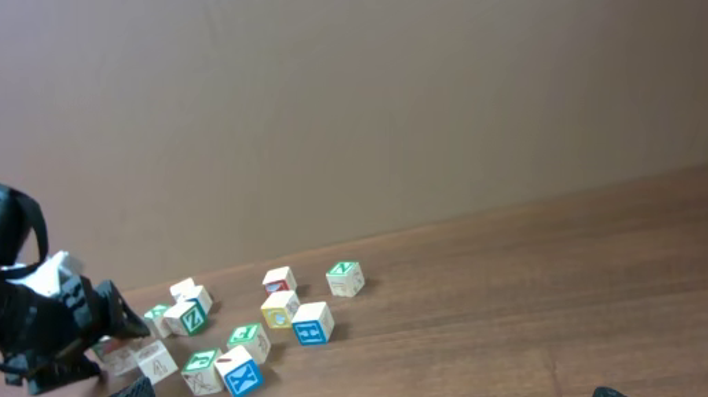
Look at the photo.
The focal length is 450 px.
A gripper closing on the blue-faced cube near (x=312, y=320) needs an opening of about 39 mm.
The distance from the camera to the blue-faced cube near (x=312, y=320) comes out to 437 mm.
